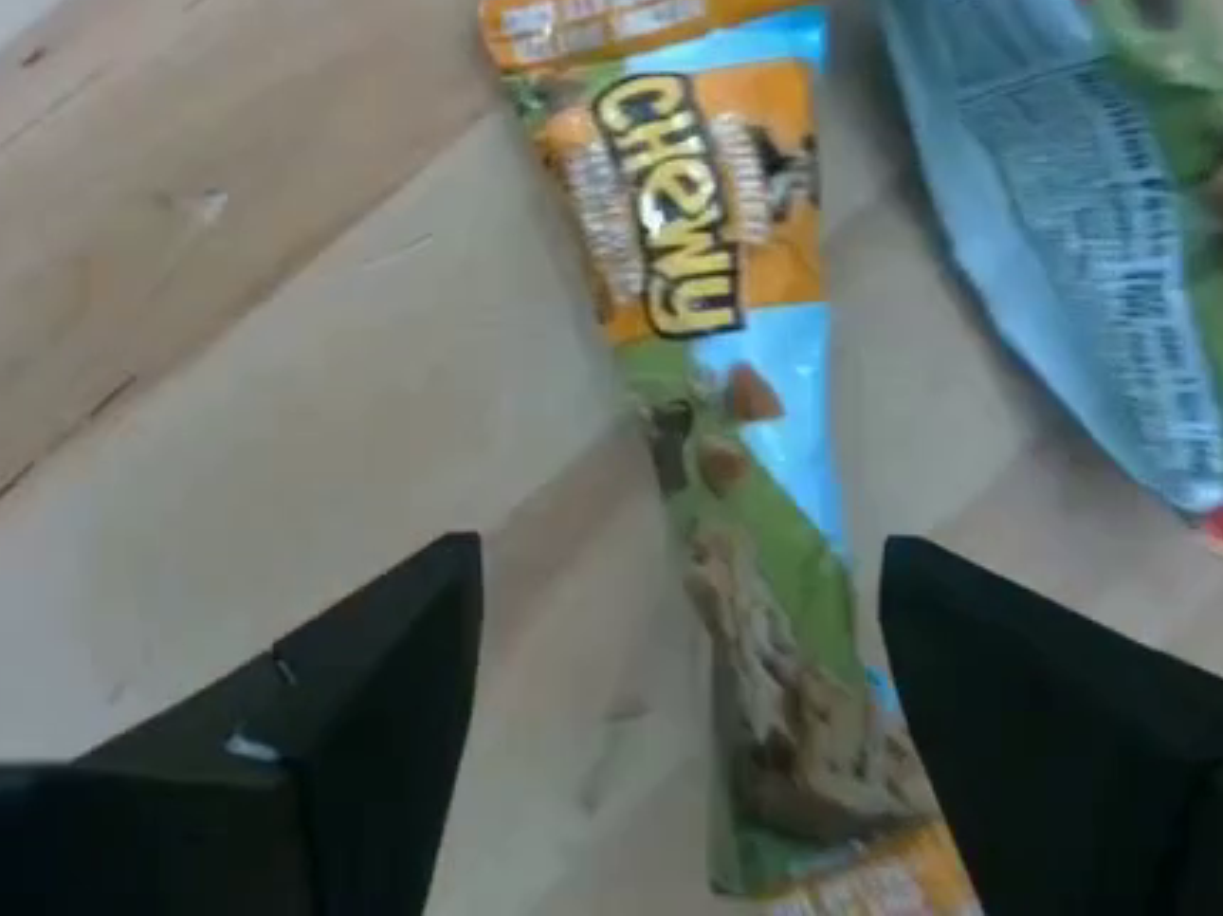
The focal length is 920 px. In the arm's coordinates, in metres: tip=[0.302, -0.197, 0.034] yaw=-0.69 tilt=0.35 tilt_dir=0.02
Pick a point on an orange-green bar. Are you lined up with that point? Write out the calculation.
Orange-green bar: at (735, 433)
Where the gripper would land: (654, 550)
Offset right in the image ≈ 0.006 m
Offset up in the image ≈ 0.016 m
Image right, in the arm's axes = (cos(yaw), sin(yaw)) = (cos(-0.69), sin(-0.69)) = (0.771, -0.637)
Image up, in the arm's axes = (-sin(yaw), cos(yaw)) = (0.637, 0.771)
Move = offset right × image right + offset up × image up = 0.006 × (0.771, -0.637) + 0.016 × (0.637, 0.771) = (0.015, 0.009) m
Goal = tip + move = (0.302, -0.197) + (0.015, 0.009) = (0.317, -0.188) m
Distance to move = √(0.015² + 0.009²) = 0.017 m
Lined up (within 0.02 m)? 0.017 < 0.02, so yes
